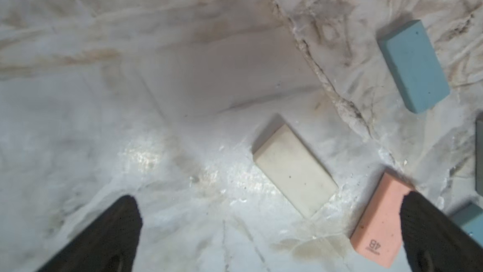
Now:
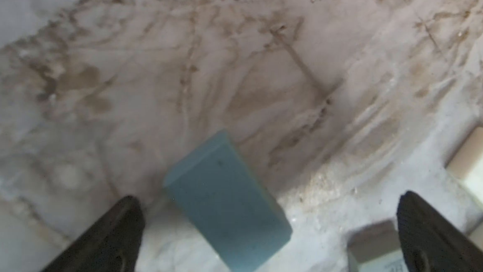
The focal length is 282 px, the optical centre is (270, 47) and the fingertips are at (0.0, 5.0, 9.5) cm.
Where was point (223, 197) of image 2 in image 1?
[416, 55]
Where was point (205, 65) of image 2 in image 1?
out of view
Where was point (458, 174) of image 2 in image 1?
out of view
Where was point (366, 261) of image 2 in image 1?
out of view
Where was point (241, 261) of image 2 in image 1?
[420, 99]
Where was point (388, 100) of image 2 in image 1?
out of view
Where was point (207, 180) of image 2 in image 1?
[408, 43]
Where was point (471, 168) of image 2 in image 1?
out of view
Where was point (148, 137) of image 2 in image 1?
[370, 18]
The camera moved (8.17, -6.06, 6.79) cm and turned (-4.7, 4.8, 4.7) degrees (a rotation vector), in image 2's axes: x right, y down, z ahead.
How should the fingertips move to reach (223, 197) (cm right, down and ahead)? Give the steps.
Same point in image 1: (416, 55)
Lens distortion: small
Without the rotation = (416, 55) rotated by (4.7, -4.8, -4.7) degrees = (387, 21)
Shift in y = 21 - 197 = -176 px
Pixels from centre = 21 - 47 = -26 px
Depth = (focal length × move down - pixels from centre × move ahead) / shift = (282 × (-6.06) - (-26) × 6.79) / (-176) = (-1708.92 - (-176.54)) / (-176) = -1532.38 / (-176) = 8.7 cm
Right of the camera ≈ -1.4 cm
Down from the camera ≈ 4.3 cm
Offset = (right, down, depth) - fingertips = (-1.4, 4.3, 8.7) - (0.0, 5.0, 9.5) = (-1.4, -0.7, -0.8) cm
Between the fingers? maybe
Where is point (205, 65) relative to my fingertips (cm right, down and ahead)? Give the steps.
Same point in image 1: out of view, so can't triangulate
Depth ≈ 9.5 cm
Right of the camera = (x - centre x) × depth / focal length = (205 - 270) × 9.5 / 282 = -2.2 cm
Down from the camera = (y - centre y) × depth / focal length = (65 - 47) × 9.5 / 282 = 0.6 cm
Offset = (right, down, depth) - fingertips = (-2.2, 0.6, 9.5) - (0.0, 5.0, 9.5) = (-2.2, -4.4, 0.0) cm
Between the fingers? no
